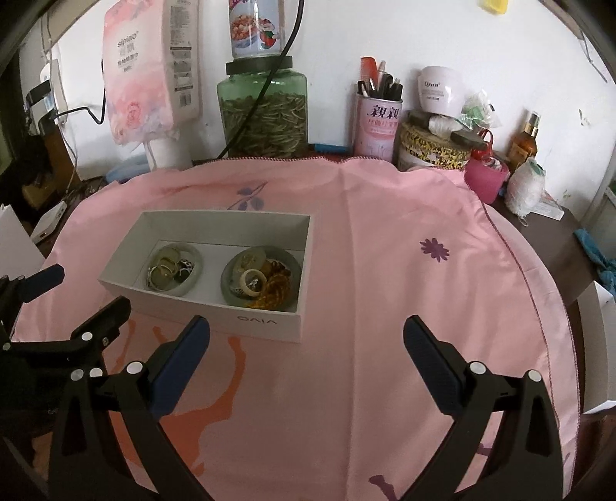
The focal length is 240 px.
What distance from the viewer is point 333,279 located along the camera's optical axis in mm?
207

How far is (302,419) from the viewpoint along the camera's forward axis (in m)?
0.13

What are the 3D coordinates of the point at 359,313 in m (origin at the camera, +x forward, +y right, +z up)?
(0.184, 0.043, -0.050)

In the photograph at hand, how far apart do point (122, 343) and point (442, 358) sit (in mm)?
241

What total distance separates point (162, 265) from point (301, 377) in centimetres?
16.4

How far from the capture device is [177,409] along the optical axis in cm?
12.8

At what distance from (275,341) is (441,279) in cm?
16.2

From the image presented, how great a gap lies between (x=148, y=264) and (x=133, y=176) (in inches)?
10.55

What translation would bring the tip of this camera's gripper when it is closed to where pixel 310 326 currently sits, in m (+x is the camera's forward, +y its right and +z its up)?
(0.048, 0.002, -0.022)

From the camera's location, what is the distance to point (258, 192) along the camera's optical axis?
0.965ft

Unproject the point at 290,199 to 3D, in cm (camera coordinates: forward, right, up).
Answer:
(28.5, -2.0, 6.4)

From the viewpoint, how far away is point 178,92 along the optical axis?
0.23 meters

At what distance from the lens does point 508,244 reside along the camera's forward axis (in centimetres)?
21.9

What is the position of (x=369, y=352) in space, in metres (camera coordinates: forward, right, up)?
(0.161, 0.047, -0.075)

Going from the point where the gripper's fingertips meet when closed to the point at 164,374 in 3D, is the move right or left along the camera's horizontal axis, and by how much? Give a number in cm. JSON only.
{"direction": "left", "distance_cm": 5.0}

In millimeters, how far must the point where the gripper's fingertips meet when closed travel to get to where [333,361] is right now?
56

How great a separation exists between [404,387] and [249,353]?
118 mm

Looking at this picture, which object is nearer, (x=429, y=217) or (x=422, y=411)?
(x=422, y=411)

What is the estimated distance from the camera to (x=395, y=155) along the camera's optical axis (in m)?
0.31

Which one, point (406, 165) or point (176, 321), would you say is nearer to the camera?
point (176, 321)

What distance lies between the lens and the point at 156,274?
0.639 feet

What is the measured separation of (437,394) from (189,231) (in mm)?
244

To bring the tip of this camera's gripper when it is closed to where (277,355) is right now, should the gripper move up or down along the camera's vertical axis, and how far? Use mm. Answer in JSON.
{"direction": "down", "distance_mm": 40}

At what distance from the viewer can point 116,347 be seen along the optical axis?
154mm

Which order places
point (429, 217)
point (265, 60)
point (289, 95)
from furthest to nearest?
point (429, 217), point (289, 95), point (265, 60)

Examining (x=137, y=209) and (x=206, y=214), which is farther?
(x=137, y=209)

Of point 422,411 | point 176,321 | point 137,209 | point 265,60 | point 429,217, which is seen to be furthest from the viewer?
point 137,209
